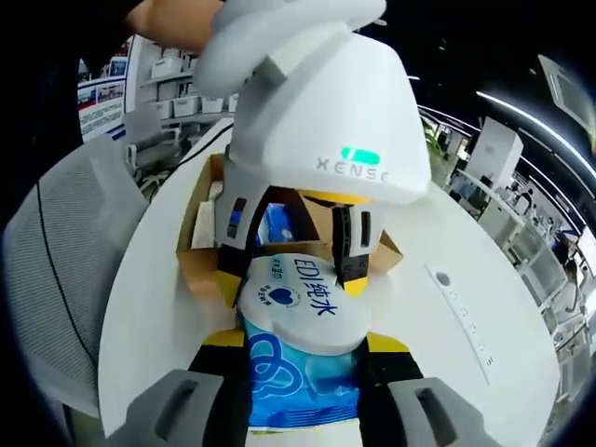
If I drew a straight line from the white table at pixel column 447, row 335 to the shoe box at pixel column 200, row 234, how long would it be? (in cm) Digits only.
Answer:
39.6
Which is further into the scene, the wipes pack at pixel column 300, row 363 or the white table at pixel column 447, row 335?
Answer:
white table
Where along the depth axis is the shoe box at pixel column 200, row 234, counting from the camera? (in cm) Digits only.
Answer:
21.4
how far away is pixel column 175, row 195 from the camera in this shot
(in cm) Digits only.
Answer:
37.4
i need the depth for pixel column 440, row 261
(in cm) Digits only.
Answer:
37.9
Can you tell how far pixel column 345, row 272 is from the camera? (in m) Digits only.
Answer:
0.145
